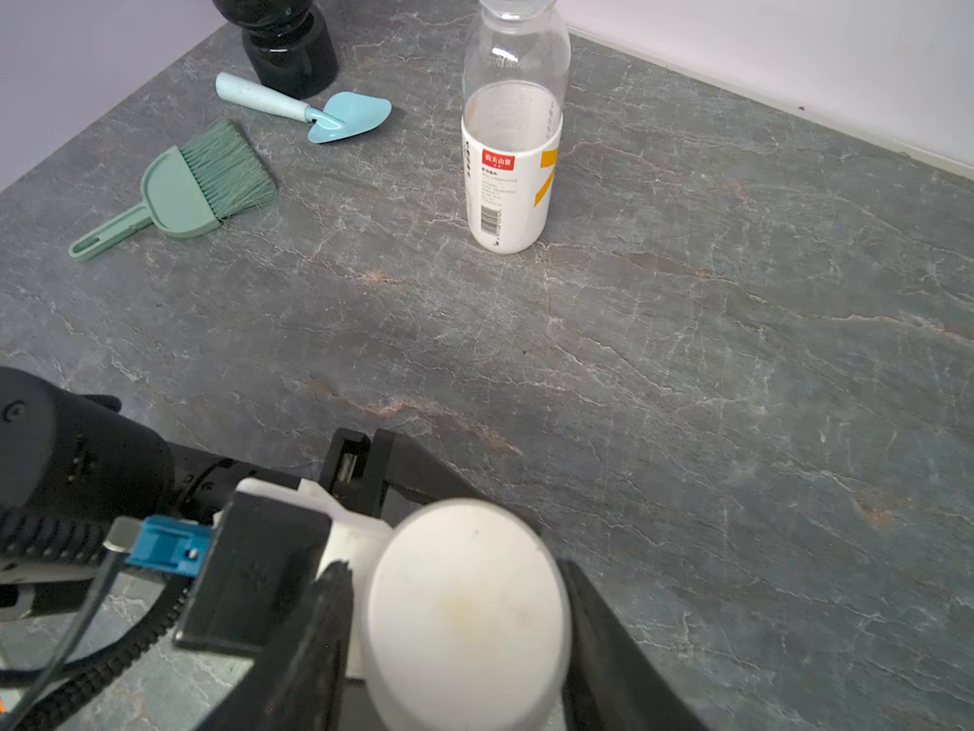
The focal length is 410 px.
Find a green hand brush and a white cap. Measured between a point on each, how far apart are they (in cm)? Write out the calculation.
Green hand brush: at (206, 179), depth ≈ 40.8 cm
White cap: at (466, 610), depth ≈ 7.7 cm
Offset across the image ≈ 31.9 cm
Depth offset = 40.8 - 7.7 = 33.1 cm
Distance = √(offset across the image² + depth offset²) = √(31.9² + 33.1²) = 46.0 cm
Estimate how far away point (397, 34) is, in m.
0.49
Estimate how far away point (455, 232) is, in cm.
36.7
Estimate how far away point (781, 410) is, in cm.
28.5
